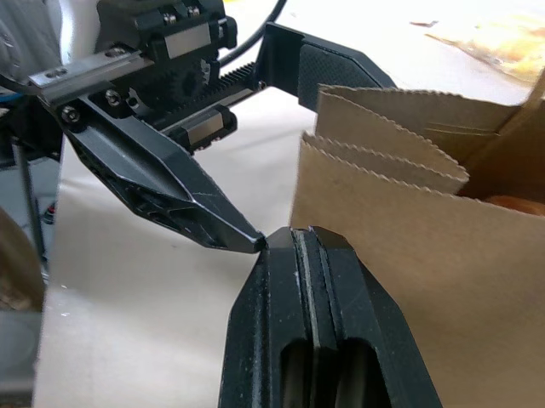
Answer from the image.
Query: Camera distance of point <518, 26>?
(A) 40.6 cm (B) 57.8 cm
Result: (A) 40.6 cm
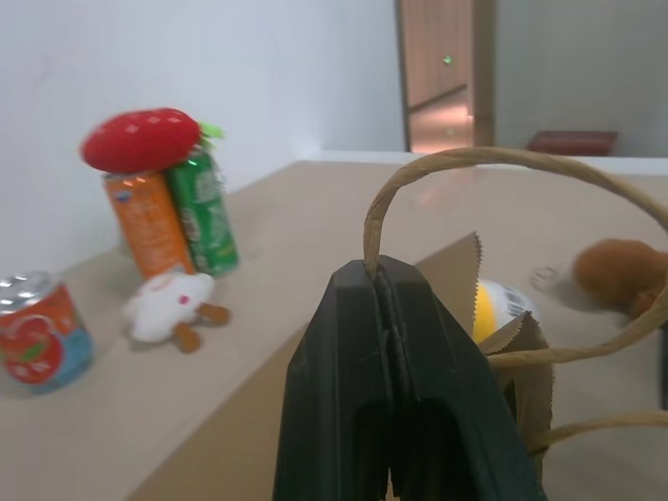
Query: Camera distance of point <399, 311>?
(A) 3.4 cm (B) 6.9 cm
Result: (B) 6.9 cm
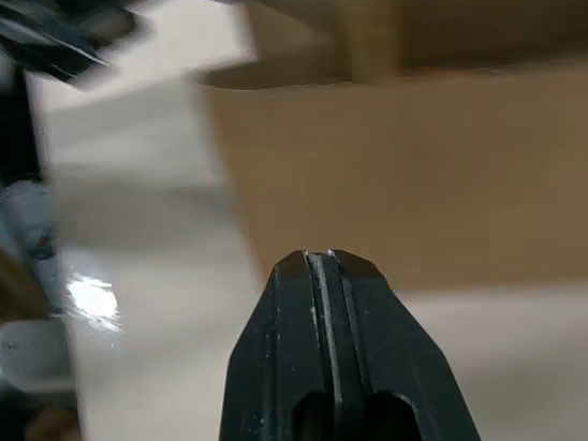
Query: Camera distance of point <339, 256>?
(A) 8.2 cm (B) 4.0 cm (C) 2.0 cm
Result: (A) 8.2 cm
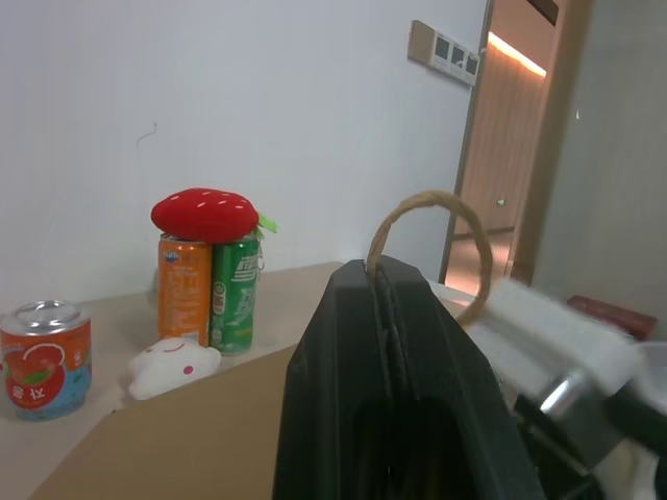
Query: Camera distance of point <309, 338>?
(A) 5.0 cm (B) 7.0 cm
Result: (B) 7.0 cm
